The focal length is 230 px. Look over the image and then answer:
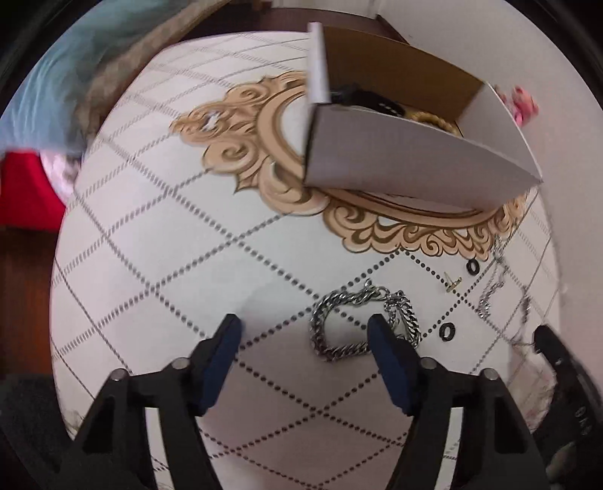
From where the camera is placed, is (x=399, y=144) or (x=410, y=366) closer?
(x=410, y=366)

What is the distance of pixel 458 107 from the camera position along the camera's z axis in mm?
167

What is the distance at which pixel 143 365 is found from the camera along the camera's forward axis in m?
0.109

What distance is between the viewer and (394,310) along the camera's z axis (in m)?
0.132

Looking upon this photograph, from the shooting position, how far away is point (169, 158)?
14.5 cm

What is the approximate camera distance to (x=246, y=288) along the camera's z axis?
12.9 centimetres

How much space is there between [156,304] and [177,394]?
82 mm

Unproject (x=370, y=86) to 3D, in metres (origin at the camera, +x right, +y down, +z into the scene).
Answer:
(0.062, -0.159, 0.167)

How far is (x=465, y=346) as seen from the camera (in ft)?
0.432

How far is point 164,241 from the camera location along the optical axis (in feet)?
0.426

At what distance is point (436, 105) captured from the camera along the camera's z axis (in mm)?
173

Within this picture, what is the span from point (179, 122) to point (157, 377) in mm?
192

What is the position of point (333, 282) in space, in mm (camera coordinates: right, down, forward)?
(18, 15, 135)

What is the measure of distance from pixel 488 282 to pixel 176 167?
26.3 cm

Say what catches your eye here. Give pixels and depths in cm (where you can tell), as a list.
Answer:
- curb bracelet (361, 320)
- box (414, 166): 11.5 cm

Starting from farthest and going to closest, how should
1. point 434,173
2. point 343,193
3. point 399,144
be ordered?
1. point 343,193
2. point 434,173
3. point 399,144

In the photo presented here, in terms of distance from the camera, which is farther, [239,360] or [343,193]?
[343,193]

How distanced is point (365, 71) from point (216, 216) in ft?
0.580
